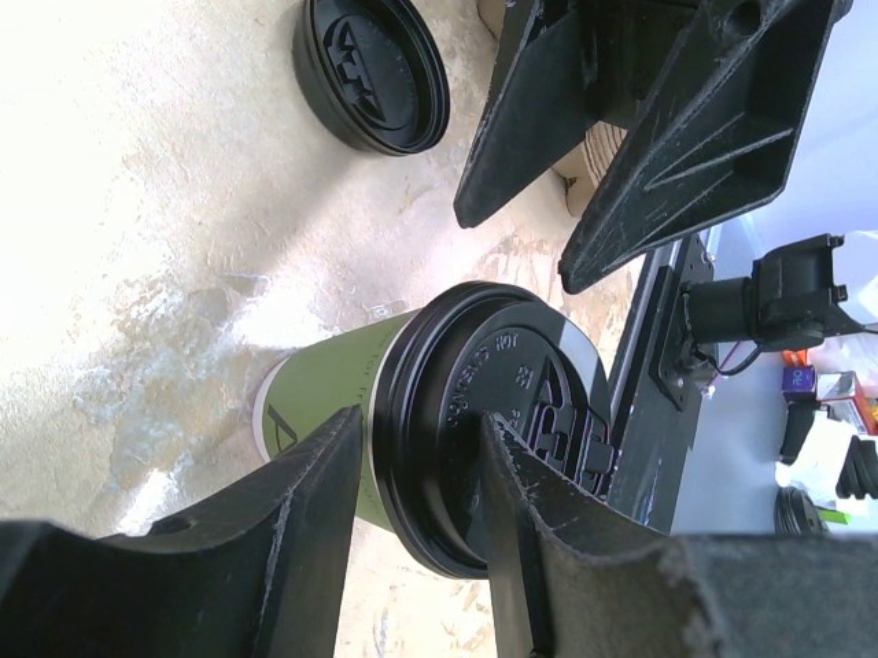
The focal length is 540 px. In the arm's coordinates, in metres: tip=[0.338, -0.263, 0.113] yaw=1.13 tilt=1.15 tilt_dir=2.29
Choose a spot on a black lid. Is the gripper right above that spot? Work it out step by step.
Black lid: pixel (371, 71)
Where the gripper would land: (418, 421)
Offset right in the picture ≈ 0.044 m (measured in the arm's xy plane; from this camera angle, the point appears left of the landing spot)
Offset up in the picture ≈ 0.176 m
Picture right, in the arm's axes = (cos(yaw), sin(yaw)) = (cos(1.13), sin(1.13)) = (0.427, 0.904)
Picture up, in the arm's axes = (-sin(yaw), cos(yaw)) = (-0.904, 0.427)
Move = offset right × picture right + offset up × picture up = 0.044 × (0.427, 0.904) + 0.176 × (-0.904, 0.427) = (-0.140, 0.115) m
Goal = tip + move = (0.338, -0.263) + (-0.140, 0.115) = (0.198, -0.148) m
Length of the move = √((-0.140)² + 0.115²) = 0.181 m
Lined up (within 0.02 m)? 0.181 ≥ 0.02, so no
